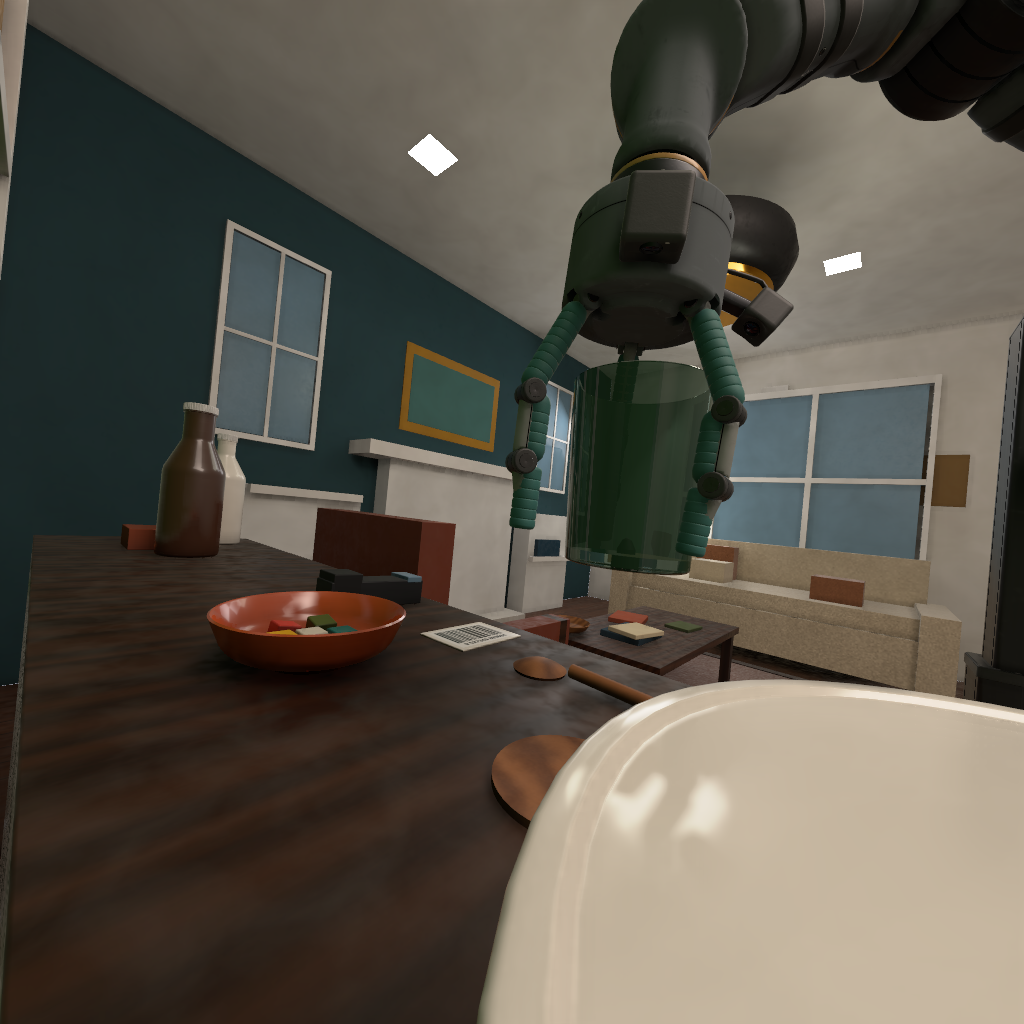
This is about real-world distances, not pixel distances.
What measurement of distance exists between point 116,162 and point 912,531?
5997 millimetres

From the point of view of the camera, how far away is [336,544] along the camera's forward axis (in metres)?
1.575

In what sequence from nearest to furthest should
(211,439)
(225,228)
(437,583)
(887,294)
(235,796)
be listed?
(235,796), (211,439), (437,583), (225,228), (887,294)

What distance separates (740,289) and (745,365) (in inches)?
111.17

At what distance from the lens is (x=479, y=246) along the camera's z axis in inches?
125.36

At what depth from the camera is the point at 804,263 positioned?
3.026 meters

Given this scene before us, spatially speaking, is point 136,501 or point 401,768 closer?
point 401,768

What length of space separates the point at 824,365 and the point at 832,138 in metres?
2.666

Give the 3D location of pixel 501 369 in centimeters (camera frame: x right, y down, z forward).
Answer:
(-10.6, -143.9, 427.4)

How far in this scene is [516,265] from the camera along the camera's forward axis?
3.382 m

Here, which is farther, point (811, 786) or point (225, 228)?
point (225, 228)

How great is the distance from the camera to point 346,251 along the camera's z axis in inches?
119.11

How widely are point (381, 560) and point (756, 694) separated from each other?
136.0 centimetres

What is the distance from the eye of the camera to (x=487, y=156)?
7.781 feet

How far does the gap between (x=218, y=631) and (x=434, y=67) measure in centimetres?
263.2

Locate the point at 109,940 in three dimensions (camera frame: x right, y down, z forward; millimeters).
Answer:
(-144, 154, 152)

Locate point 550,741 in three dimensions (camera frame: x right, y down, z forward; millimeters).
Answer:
(28, 166, 306)

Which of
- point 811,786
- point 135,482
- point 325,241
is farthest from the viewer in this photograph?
point 325,241

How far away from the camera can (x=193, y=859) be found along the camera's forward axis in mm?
188

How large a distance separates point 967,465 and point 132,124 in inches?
239.90

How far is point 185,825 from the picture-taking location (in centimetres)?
20.6

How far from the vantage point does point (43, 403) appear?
6.570ft

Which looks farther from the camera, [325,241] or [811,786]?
[325,241]
